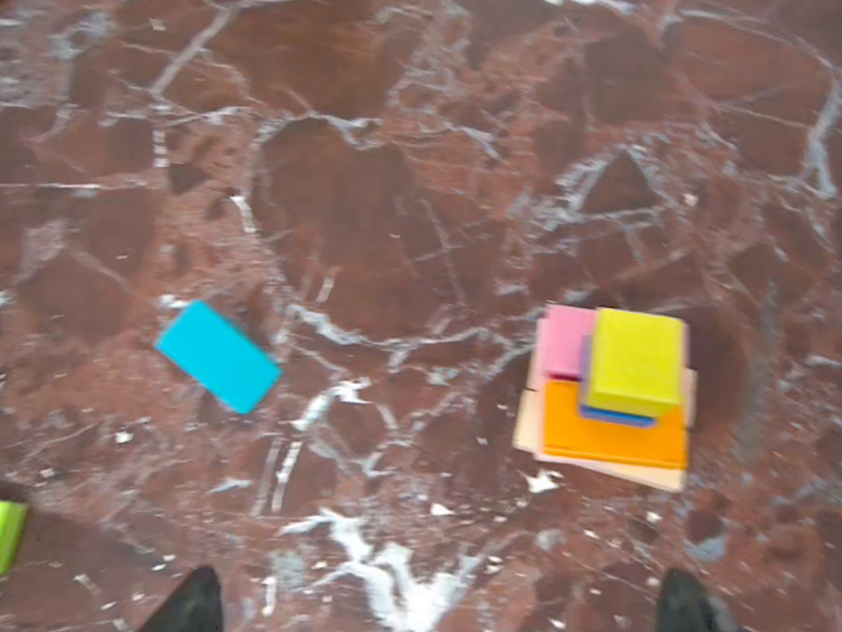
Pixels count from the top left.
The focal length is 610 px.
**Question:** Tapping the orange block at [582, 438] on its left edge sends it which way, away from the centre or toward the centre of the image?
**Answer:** Away from the centre

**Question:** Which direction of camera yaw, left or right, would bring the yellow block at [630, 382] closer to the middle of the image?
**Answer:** Right

